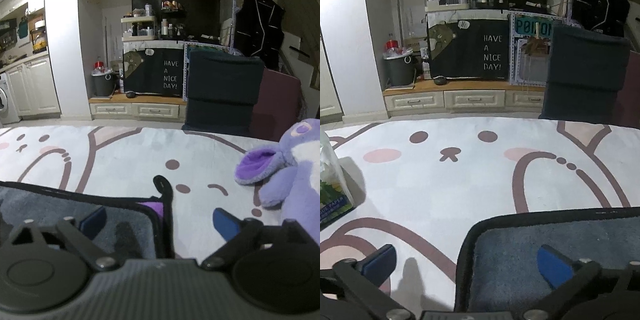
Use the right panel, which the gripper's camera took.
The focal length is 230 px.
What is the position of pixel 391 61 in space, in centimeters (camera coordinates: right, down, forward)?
(-68.6, -81.2, 165.8)

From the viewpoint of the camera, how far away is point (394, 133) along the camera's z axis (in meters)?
0.305

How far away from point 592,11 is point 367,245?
184.9cm

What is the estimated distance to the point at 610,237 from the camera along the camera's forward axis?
169 millimetres

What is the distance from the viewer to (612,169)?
0.822 ft

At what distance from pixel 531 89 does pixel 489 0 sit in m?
0.781

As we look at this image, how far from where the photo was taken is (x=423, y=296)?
141 mm

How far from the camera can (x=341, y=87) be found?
1.677 metres

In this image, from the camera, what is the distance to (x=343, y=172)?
0.244 m

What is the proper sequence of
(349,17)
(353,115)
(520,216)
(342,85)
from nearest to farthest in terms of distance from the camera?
(520,216) < (349,17) < (342,85) < (353,115)

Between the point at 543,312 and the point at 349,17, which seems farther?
the point at 349,17

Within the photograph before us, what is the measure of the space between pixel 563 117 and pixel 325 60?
1851 mm

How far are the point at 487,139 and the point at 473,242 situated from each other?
0.486 feet

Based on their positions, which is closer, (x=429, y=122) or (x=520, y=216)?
(x=520, y=216)

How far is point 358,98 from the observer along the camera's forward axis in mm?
1767

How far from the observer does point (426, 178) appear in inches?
9.27

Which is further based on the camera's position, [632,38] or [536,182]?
[632,38]

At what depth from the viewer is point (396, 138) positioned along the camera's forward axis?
29.3 centimetres

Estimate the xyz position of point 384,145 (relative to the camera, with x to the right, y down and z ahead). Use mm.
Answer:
(-121, -21, 282)

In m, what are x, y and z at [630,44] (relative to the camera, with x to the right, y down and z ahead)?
(0.653, -0.531, 0.771)

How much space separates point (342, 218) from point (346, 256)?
0.044 meters

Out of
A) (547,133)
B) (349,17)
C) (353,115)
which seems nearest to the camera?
(547,133)

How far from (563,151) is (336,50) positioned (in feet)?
6.326
